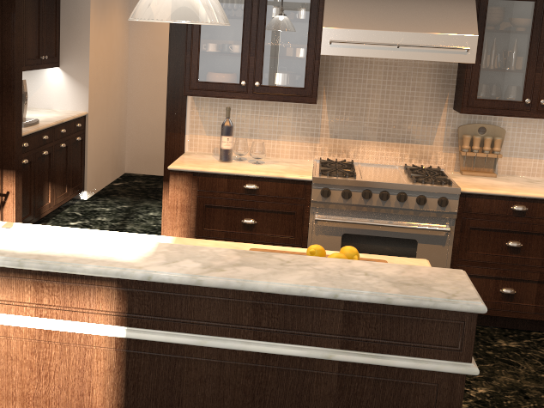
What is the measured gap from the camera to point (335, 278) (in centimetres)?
226

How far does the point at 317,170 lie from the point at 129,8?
4693 millimetres

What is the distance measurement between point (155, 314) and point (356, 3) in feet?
10.2

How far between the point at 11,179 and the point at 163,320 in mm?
3813

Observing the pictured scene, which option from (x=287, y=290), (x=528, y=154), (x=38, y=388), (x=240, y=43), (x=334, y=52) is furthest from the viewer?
(x=528, y=154)

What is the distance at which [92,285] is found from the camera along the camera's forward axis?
88.0 inches

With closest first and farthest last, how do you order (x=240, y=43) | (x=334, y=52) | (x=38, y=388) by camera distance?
(x=38, y=388) → (x=334, y=52) → (x=240, y=43)

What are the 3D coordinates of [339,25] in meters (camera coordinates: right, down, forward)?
(0.41, -1.10, 4.67)

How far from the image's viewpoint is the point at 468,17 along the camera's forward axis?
185 inches

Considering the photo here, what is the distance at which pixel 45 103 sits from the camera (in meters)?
7.51

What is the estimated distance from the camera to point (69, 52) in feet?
24.2

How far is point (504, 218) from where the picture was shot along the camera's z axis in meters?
4.84

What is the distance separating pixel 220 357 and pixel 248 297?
8.2 inches

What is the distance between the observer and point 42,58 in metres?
6.93

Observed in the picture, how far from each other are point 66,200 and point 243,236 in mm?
2805

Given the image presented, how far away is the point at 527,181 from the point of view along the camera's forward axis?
5.17 metres

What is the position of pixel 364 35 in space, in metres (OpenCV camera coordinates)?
(0.56, -1.03, 4.66)

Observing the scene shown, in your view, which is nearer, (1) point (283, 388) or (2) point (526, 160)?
(1) point (283, 388)

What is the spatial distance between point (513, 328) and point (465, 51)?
181cm

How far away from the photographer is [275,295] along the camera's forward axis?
2201 millimetres

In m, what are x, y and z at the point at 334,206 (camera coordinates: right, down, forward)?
(0.39, 0.01, 4.85)

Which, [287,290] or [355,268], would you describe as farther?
[355,268]

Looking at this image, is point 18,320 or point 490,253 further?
point 490,253
